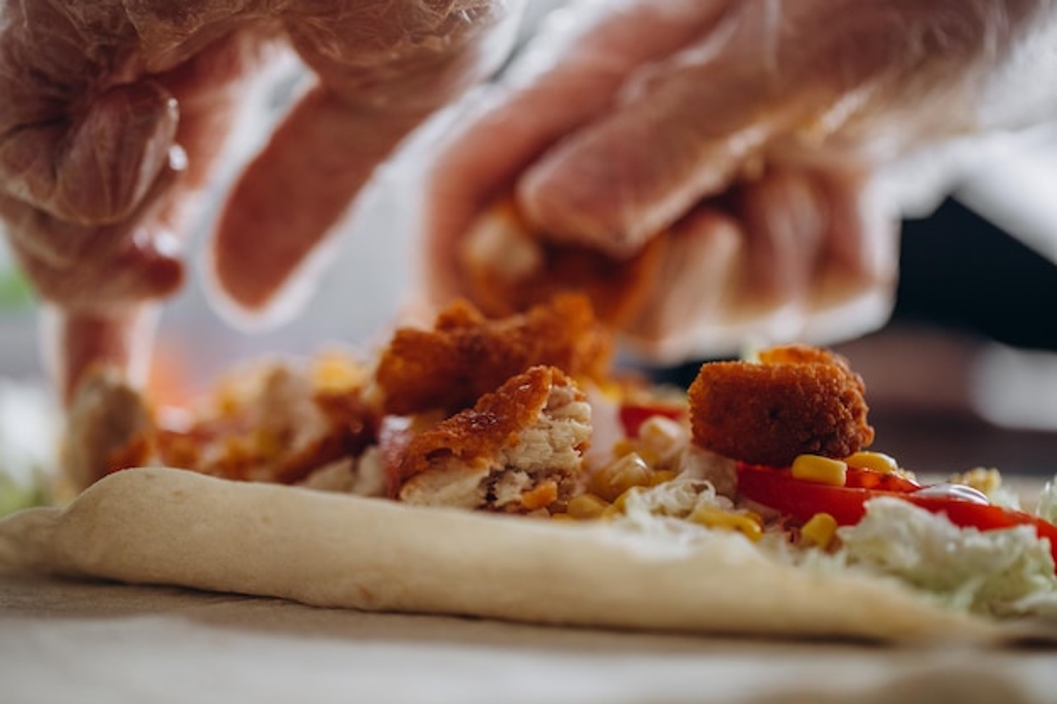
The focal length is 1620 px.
(1) The breaded chicken nugget @ x=488, y=353 — depth in millimeters?
Solution: 311 mm
(2) Estimate the distance from the camera to the corn kernel @ x=730, y=520. Use millimeters.
Solution: 267 mm
(3) From this vantage point, how far off is the surface at x=667, y=286 in millimeters?
Solution: 450 mm
(4) The surface at x=579, y=563 — depth in millimeters?
Solution: 245 mm
(5) Estimate depth: the surface at x=612, y=166. Use millimeters.
Solution: 392 mm
(6) From this vantage point, how far off is the surface at x=65, y=164 in millimeters?
Solution: 316 mm
(7) How distant is the surface at x=667, y=286 from the corn kernel @ x=730, y=520 in millimeters?
Solution: 189 mm
